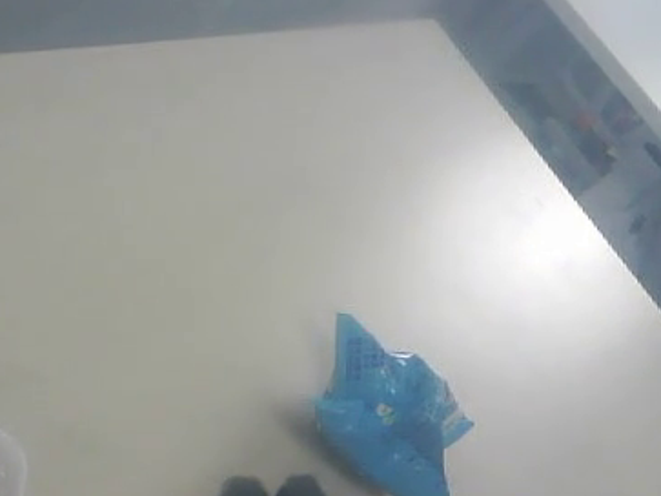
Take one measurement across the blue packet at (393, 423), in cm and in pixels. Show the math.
Real span: about 8.4 cm
Edges: (363, 475), (427, 367)
Span in the image = sqrt((427 - 363)^2 + (475 - 367)^2) = 126 px
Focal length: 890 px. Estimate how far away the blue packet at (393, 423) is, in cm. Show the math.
Distance = focal length * real span / span in the image = 890 * 8.4 / 126 = 59.3 cm
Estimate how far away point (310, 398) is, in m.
0.61
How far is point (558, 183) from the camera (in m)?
0.96
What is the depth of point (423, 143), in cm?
86.1
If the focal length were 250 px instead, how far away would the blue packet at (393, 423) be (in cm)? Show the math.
Distance = focal length * real span / span in the image = 250 * 8.4 / 126 = 16.7 cm
